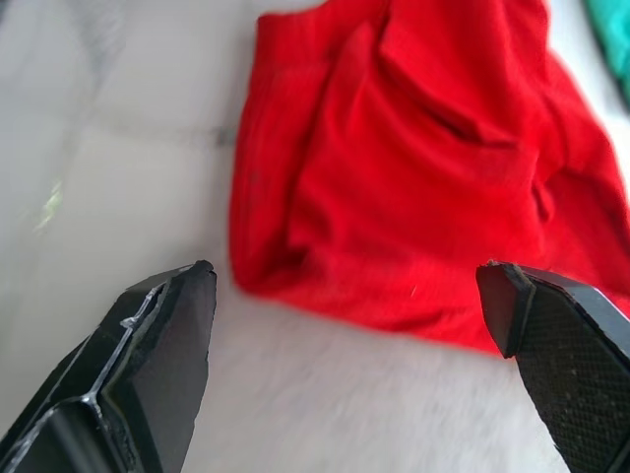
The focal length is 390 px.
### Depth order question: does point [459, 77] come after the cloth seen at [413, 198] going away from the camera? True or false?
true

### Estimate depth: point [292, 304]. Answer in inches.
Approximately 4.2in.

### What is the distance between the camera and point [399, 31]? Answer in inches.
That's 6.0in.

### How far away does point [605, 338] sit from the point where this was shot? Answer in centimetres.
Roughly 6.1cm from the viewpoint.

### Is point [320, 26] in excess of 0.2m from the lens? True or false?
false

